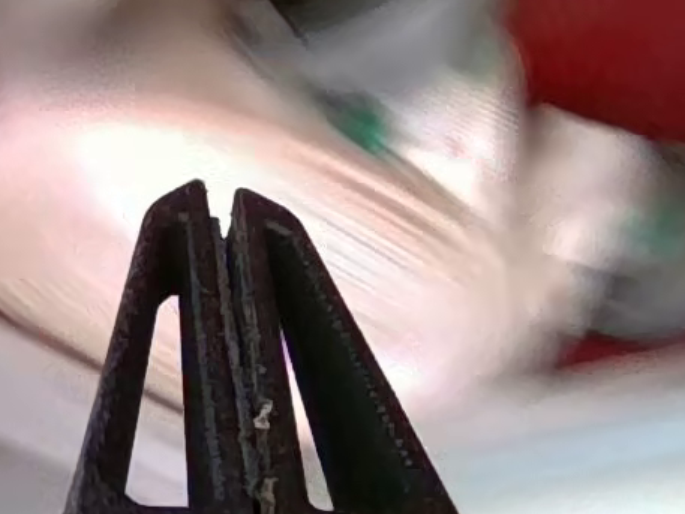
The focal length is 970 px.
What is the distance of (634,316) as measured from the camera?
504mm

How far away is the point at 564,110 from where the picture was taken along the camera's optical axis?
0.527 metres

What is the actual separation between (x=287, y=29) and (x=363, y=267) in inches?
4.75

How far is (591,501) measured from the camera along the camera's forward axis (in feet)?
1.523

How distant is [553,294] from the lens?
0.463 metres

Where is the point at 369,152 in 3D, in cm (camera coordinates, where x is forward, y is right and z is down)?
(39.4, 0.9, -4.1)

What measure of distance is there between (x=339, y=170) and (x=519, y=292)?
0.360 feet

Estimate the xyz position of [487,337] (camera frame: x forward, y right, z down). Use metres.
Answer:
(0.466, 0.063, 0.037)

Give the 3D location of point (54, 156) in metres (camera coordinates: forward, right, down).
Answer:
(0.365, -0.111, -0.039)

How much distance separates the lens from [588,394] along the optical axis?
0.469 m

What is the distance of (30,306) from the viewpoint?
436 millimetres

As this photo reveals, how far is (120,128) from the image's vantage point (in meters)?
0.354

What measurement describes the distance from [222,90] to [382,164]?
2.86 inches

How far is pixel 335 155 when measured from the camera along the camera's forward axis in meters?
0.382

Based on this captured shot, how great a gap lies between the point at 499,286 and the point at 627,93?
0.142 metres

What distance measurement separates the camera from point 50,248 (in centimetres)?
40.9
